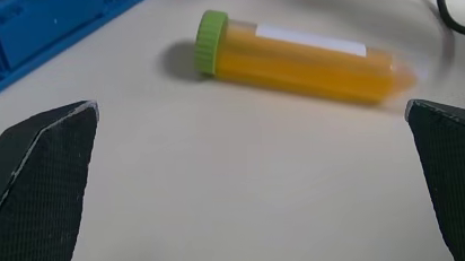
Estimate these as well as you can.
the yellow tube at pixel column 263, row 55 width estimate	3.2cm
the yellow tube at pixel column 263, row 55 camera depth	23.7cm
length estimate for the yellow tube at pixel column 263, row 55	11.3cm
